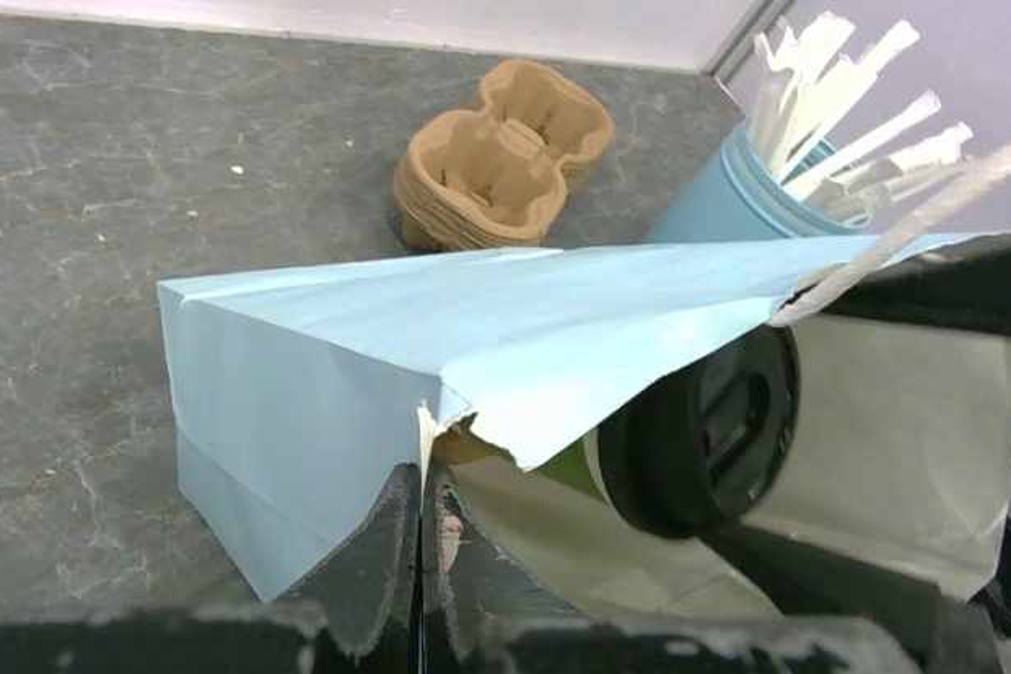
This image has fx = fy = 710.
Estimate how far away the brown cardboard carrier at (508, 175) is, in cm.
48.7
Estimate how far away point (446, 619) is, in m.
0.074
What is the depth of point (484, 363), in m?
0.140
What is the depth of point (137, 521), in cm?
34.3
